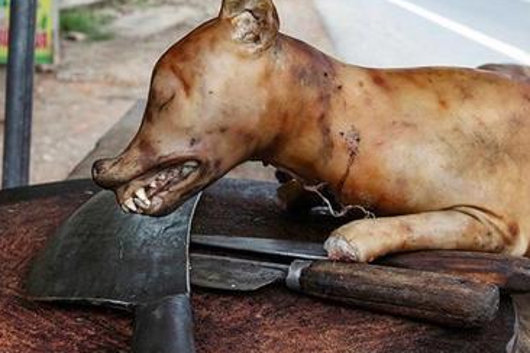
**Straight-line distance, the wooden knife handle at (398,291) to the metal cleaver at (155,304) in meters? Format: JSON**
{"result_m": 0.168}

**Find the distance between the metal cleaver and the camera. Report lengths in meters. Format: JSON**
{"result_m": 0.816}

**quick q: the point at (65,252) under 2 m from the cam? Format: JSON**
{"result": true}

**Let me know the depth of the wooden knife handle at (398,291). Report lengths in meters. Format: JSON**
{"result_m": 0.835}

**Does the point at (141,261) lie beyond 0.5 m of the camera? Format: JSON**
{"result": true}

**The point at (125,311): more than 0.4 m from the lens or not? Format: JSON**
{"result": true}

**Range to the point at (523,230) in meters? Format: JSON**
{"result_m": 0.958}

